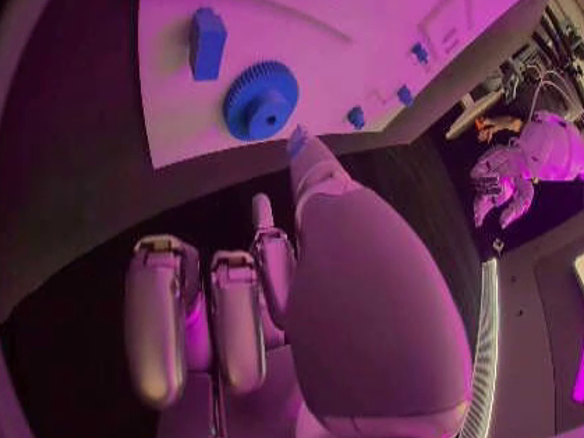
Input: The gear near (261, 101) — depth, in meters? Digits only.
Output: 0.116
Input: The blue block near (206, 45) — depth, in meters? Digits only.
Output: 0.056
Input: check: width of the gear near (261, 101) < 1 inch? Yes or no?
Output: No
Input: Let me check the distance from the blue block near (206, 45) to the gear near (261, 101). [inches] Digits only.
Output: 2.4
